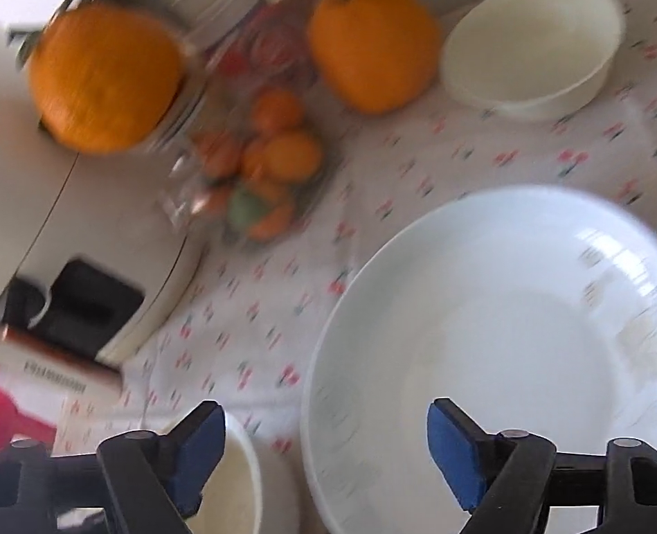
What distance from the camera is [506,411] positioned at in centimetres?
21.3

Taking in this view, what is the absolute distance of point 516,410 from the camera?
210mm

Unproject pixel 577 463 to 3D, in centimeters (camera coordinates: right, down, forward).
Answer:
(4.5, 3.5, 8.1)

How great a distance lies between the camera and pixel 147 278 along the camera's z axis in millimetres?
398

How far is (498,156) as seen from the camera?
0.963 ft

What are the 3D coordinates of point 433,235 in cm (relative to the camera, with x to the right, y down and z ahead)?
(4.9, -1.5, 24.1)

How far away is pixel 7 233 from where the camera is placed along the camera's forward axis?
0.324 m

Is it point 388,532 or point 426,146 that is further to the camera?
point 426,146

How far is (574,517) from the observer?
0.516 feet

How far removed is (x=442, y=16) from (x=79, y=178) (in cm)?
32.6

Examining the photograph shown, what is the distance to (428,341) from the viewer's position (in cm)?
24.5

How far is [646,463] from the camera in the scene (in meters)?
0.074

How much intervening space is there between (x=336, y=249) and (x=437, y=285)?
10.3 centimetres

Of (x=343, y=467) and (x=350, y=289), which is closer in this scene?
(x=343, y=467)

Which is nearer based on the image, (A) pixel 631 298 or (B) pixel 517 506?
(B) pixel 517 506

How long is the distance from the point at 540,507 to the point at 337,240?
0.902ft

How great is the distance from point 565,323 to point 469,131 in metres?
0.159

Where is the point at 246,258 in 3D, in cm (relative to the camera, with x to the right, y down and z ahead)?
(-6.3, -0.7, 39.4)

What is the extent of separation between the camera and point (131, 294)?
0.397 meters

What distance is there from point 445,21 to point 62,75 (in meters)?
0.297

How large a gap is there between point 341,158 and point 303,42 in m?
0.118

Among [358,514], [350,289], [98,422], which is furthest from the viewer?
[98,422]

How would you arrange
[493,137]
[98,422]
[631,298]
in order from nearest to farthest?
1. [631,298]
2. [493,137]
3. [98,422]
